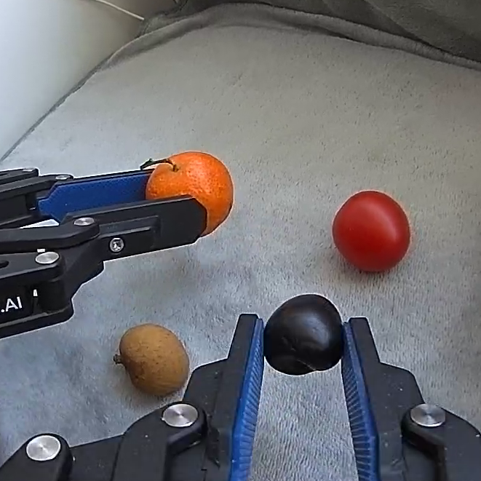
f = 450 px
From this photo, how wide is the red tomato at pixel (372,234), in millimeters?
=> 32mm
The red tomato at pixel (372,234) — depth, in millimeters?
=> 174mm
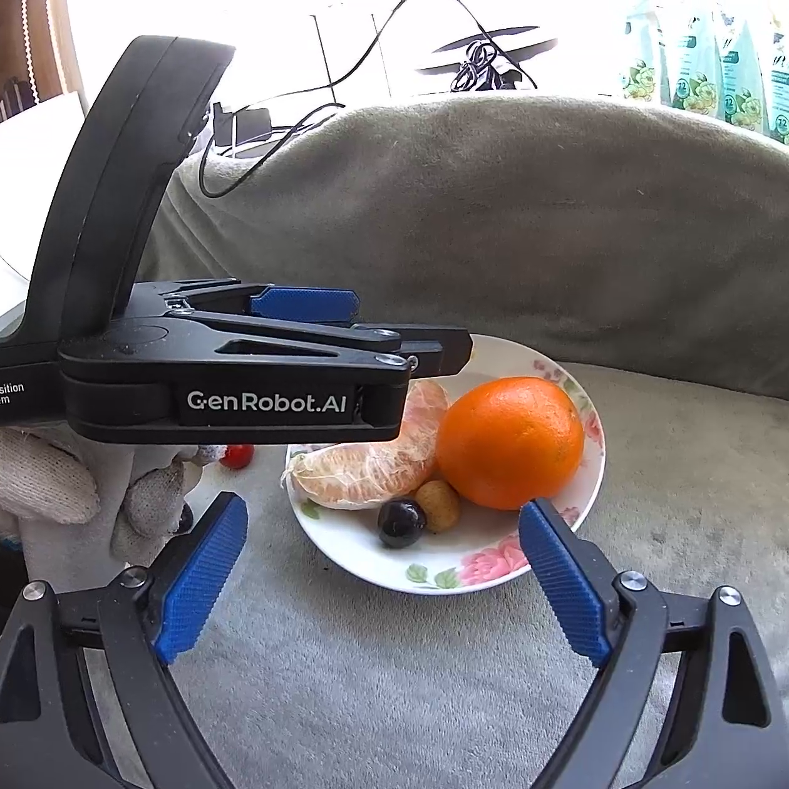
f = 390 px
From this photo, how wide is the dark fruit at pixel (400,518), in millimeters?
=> 23mm
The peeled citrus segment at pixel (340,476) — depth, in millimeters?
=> 187mm
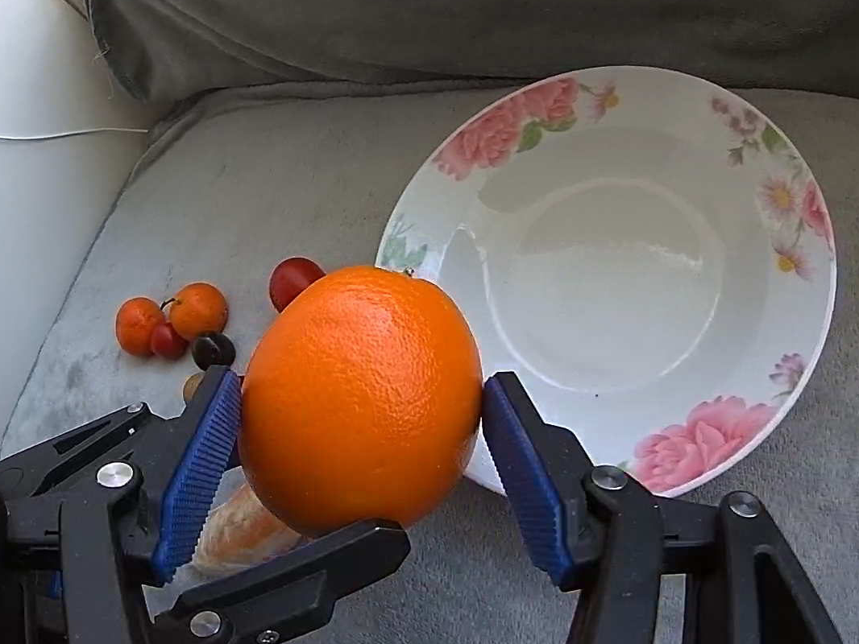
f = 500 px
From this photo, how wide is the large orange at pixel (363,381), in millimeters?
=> 56mm
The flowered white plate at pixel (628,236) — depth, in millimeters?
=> 176mm
